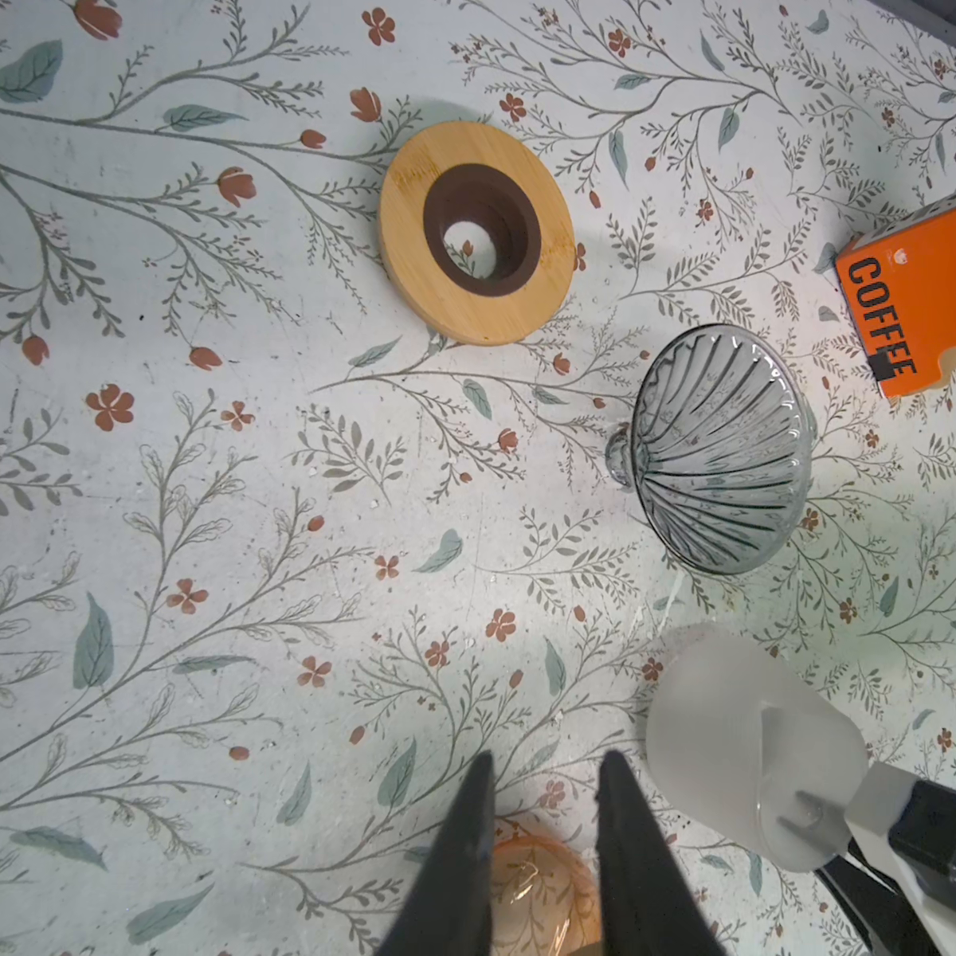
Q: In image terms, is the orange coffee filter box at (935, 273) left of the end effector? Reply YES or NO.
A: NO
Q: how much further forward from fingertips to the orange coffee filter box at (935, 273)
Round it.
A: 0.31 m
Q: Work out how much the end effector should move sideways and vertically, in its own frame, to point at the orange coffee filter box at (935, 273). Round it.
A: 0.26 m to the right, 0.04 m up
